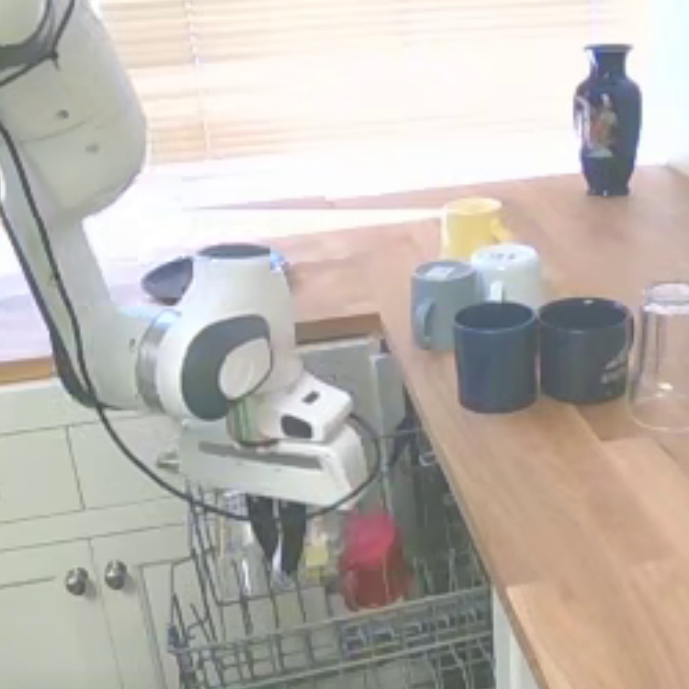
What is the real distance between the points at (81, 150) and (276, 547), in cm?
50.6
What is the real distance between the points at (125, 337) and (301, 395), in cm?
18.0
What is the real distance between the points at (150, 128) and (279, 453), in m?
0.37
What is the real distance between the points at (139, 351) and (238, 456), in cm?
19.5
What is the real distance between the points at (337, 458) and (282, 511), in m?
0.11
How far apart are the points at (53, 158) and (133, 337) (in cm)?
20.7
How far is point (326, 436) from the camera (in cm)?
100.8
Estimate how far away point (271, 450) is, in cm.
104.1
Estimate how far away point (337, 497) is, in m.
1.03
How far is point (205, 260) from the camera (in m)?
0.95
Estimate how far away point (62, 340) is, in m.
0.92
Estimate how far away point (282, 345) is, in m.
1.00
